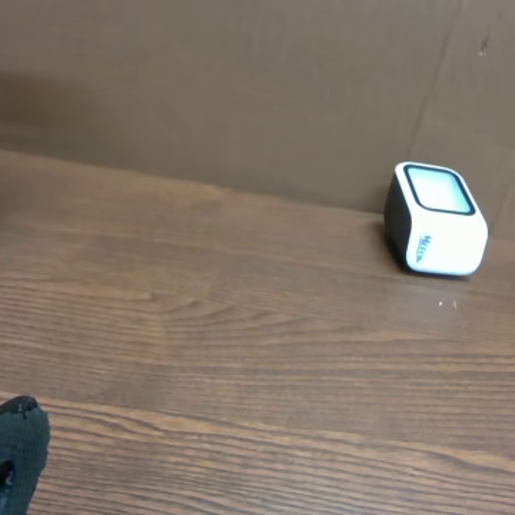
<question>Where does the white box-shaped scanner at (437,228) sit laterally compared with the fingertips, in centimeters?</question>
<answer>14.7 cm right.</answer>
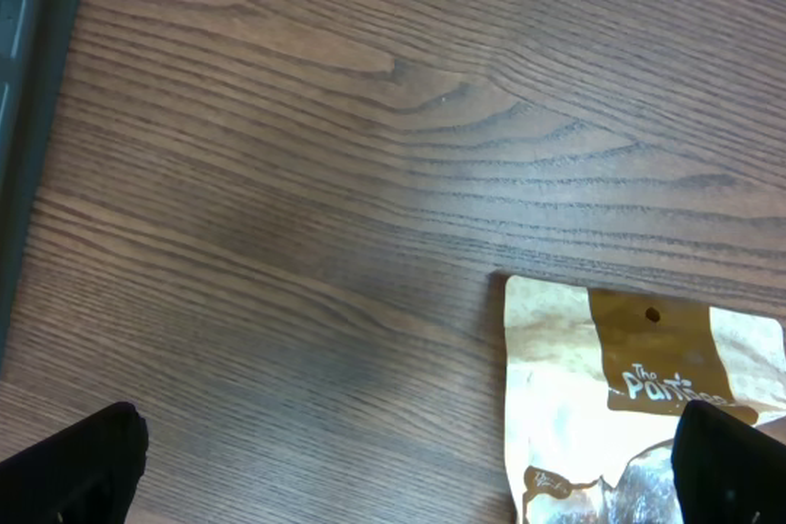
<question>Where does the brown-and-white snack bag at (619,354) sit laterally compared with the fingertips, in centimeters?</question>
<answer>11.4 cm right.</answer>
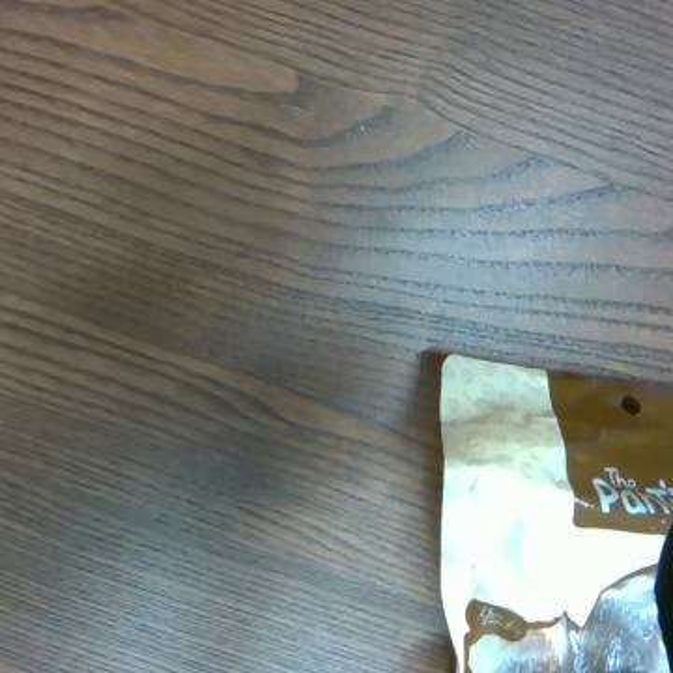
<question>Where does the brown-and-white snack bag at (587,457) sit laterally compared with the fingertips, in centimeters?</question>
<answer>11.4 cm right.</answer>
